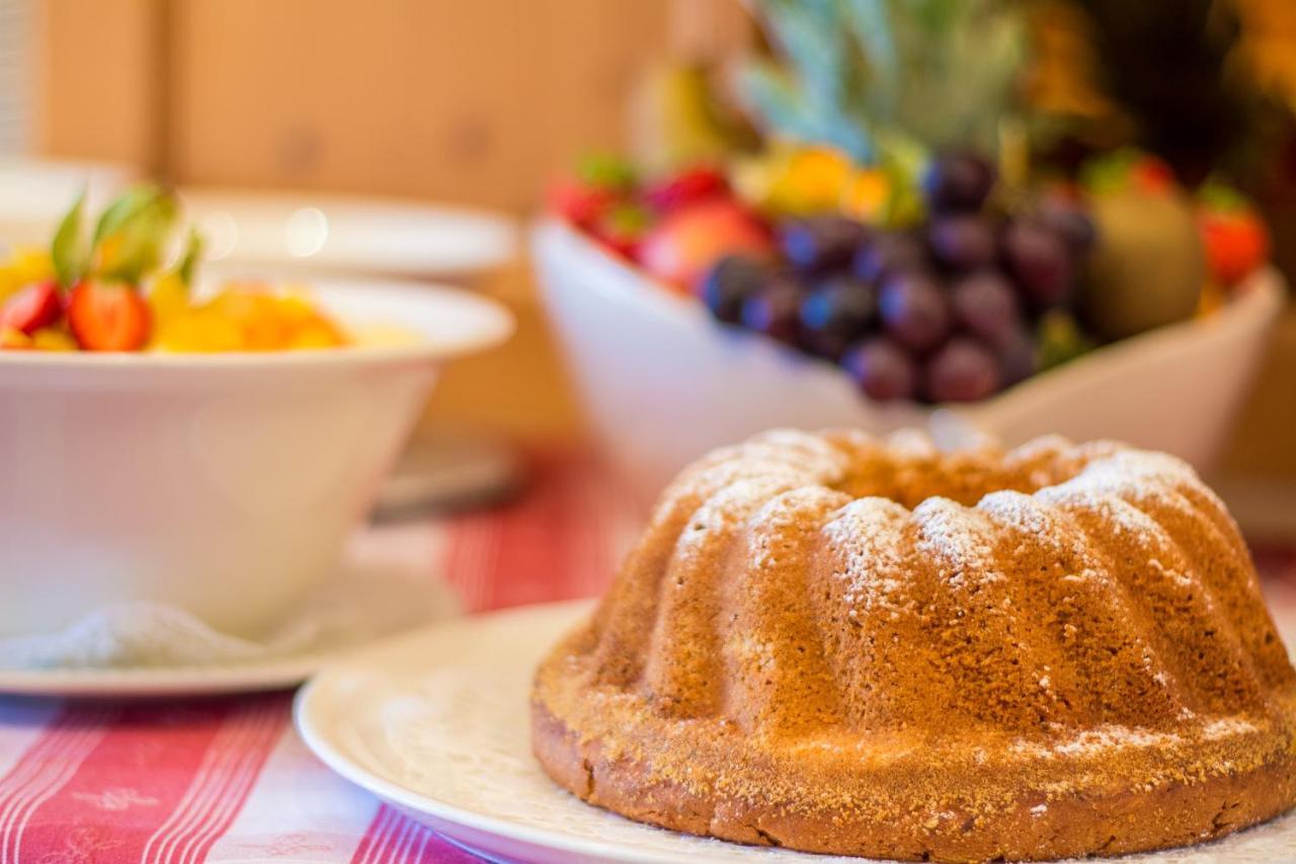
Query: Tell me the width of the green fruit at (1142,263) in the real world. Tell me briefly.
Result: 5 cm
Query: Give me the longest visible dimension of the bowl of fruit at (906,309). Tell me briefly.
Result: Around 31 cm, longest side.
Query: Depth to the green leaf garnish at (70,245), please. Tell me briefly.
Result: 89 cm.
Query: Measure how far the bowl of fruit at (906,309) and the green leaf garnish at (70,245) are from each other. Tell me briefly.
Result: Approximately 33 cm.
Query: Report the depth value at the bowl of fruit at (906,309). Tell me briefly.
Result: Looks like 100 cm.
